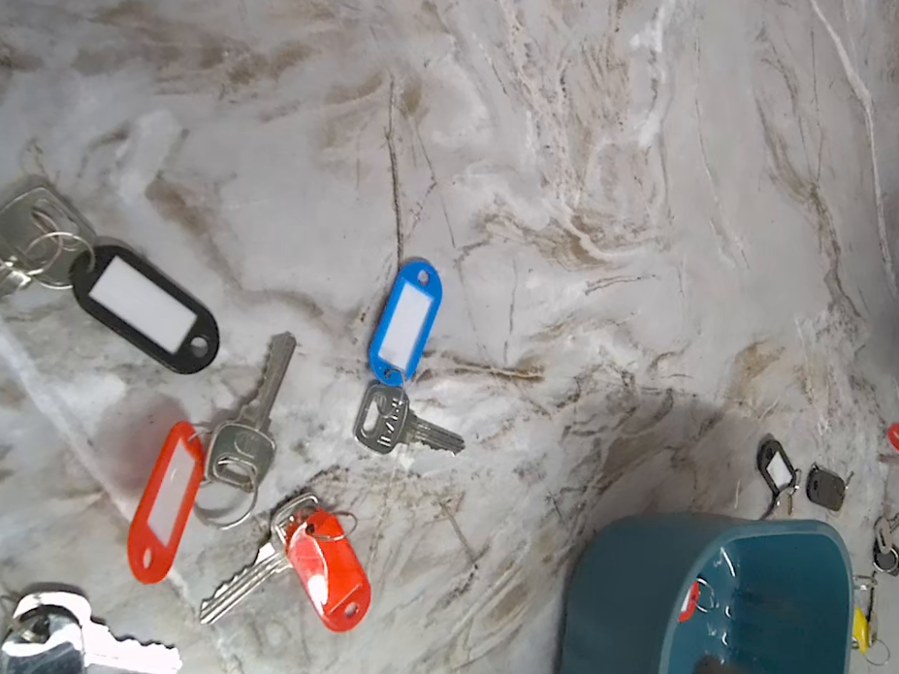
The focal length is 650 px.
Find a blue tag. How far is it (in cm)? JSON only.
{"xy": [411, 307], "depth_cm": 25.7}
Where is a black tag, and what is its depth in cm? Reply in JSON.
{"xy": [126, 292], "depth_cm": 19.8}
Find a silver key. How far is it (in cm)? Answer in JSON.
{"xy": [392, 425], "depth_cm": 25.6}
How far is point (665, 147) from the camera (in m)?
0.35
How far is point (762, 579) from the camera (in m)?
0.37
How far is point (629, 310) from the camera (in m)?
0.34
